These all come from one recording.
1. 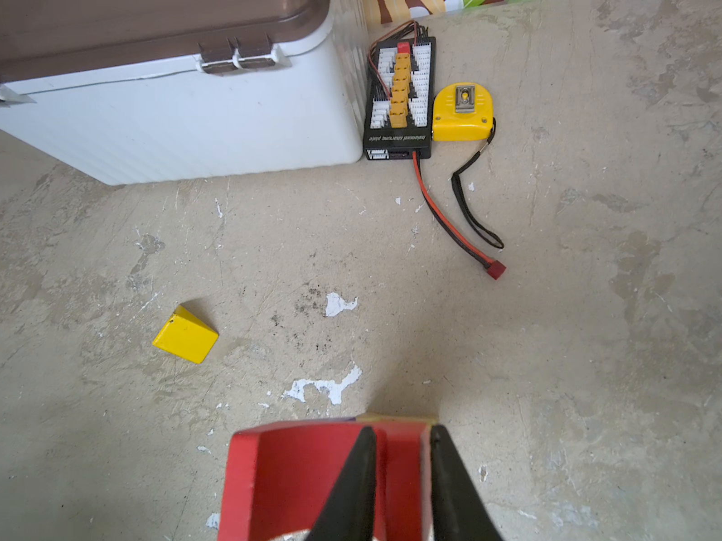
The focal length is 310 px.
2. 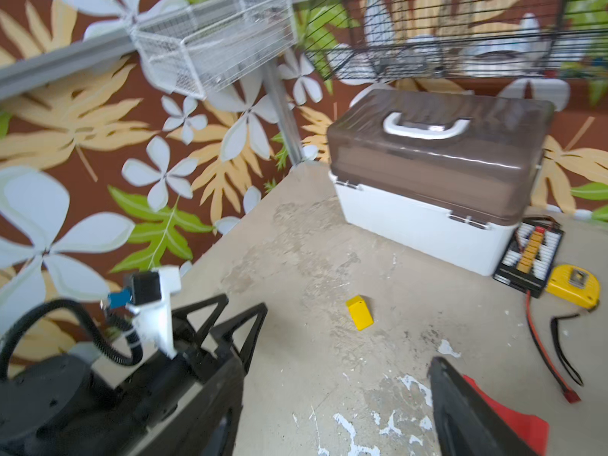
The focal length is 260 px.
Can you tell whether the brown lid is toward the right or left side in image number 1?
Left
